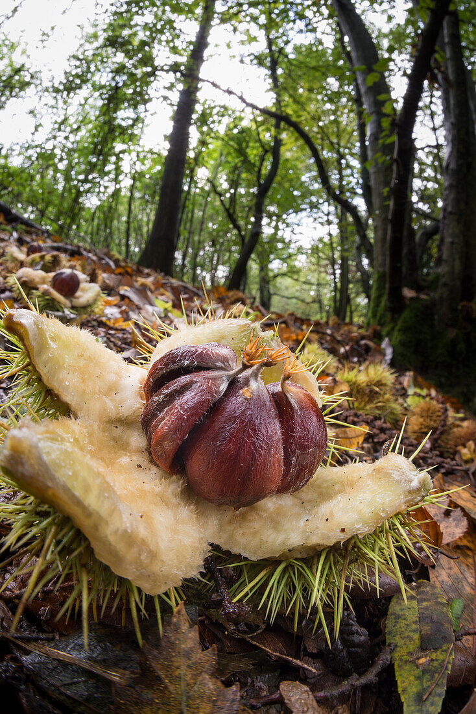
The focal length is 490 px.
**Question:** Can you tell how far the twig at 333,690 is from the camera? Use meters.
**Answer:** 0.10 meters

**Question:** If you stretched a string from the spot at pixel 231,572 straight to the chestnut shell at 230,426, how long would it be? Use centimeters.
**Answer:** 3 centimeters

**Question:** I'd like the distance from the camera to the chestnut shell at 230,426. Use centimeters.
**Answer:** 10 centimeters

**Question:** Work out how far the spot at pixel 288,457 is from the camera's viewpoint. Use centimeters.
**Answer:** 11 centimeters

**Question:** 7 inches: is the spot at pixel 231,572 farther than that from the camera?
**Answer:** No

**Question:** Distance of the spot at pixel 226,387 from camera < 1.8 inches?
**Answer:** No

